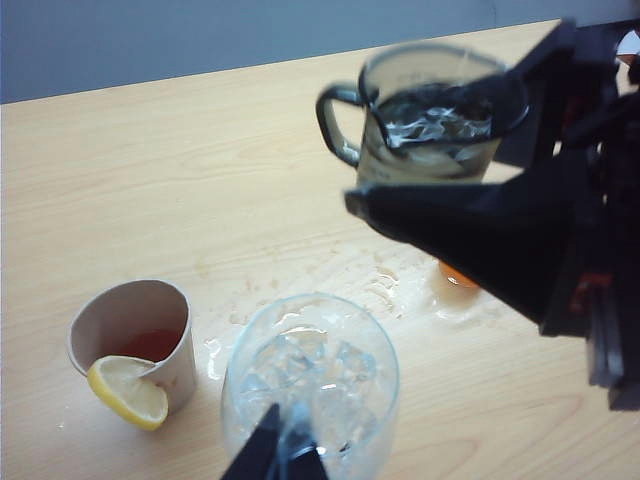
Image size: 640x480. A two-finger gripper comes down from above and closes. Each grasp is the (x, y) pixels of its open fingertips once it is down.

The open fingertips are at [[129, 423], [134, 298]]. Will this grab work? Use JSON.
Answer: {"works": false, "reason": "too_narrow"}

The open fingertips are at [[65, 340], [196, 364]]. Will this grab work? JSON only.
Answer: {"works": true}

